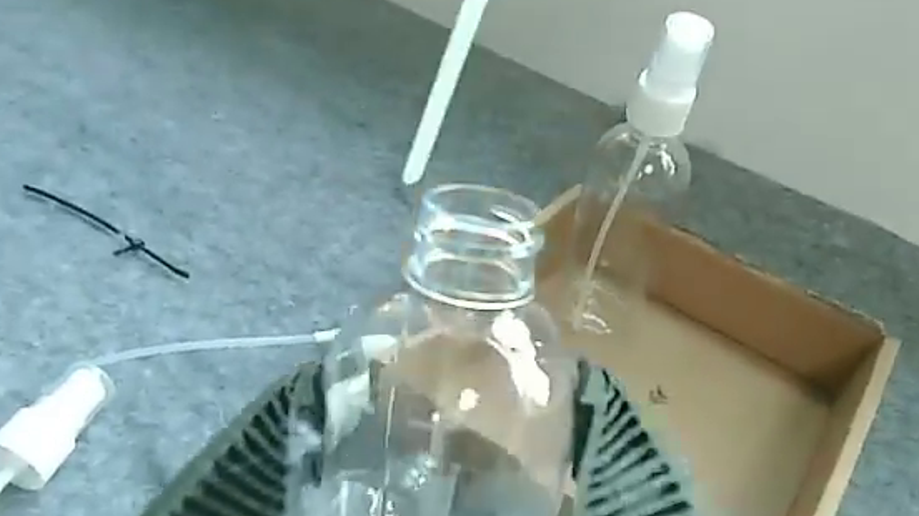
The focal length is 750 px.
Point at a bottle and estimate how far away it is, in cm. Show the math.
Location: (638, 178)
Edge pixels: (594, 157), (685, 190)
Span in pixels = sqrt((685 - 594)^2 + (190 - 157)^2) = 97 px
Actual span: about 3.9 cm
Depth = focal length * actual span / span in pixels = 750 * 3.9 / 97 = 30.2 cm
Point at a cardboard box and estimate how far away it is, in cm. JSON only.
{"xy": [760, 378], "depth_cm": 33.6}
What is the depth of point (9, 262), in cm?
33.5
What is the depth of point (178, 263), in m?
0.348
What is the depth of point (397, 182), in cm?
42.2
